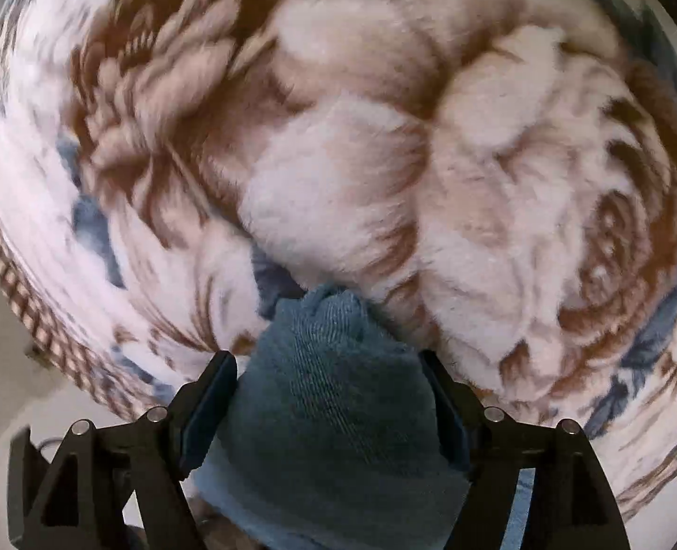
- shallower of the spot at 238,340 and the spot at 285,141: spot at 285,141
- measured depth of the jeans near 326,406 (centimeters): 8.1
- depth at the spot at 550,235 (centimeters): 7.6
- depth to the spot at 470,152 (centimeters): 7.0
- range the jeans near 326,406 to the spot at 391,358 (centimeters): 2.6
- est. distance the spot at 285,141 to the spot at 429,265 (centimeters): 6.0
